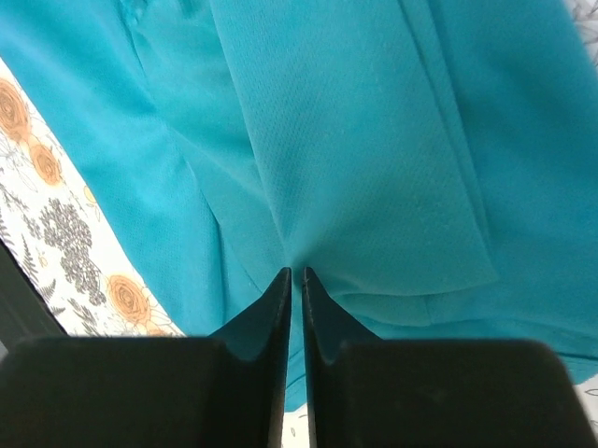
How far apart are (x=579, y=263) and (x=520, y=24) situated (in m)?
0.081

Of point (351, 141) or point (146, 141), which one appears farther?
point (146, 141)

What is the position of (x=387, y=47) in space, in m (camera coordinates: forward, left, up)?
(0.118, -0.029, 0.059)

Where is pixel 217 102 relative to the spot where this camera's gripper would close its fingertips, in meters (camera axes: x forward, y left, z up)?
(0.008, 0.034, 0.073)

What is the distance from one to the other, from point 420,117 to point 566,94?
0.042 m

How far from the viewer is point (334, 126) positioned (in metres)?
0.132

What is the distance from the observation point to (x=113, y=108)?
18.3 cm

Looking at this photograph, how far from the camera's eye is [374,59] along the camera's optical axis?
0.395 feet

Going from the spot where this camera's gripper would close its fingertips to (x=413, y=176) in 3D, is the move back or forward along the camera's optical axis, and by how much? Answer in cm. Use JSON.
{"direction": "back", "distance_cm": 1.9}

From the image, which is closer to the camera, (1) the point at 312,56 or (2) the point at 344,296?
(1) the point at 312,56

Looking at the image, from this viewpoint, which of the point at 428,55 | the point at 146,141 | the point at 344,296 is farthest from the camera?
the point at 146,141

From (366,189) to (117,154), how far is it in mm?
142

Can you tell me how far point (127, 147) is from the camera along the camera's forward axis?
0.632ft

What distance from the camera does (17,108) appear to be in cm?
23.4

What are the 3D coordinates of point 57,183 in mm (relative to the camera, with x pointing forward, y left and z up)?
(245, 163, 30)

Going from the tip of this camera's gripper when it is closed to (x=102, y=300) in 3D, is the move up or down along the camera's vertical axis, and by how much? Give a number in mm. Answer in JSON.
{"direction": "down", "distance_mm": 35}

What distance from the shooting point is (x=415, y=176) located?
5.11 inches

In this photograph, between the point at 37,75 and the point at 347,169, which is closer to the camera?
the point at 347,169

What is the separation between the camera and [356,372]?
0.032 meters

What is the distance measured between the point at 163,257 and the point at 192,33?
4.64 inches

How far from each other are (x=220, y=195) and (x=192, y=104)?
0.043 meters

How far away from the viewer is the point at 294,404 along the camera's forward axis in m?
0.215

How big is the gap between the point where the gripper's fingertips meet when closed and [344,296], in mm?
25

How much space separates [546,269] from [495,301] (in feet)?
0.071

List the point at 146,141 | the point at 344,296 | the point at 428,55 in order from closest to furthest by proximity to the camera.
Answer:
the point at 428,55 < the point at 344,296 < the point at 146,141

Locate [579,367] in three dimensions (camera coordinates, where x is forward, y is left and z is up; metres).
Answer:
(0.140, -0.108, -0.054)

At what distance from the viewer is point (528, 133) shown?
119 mm
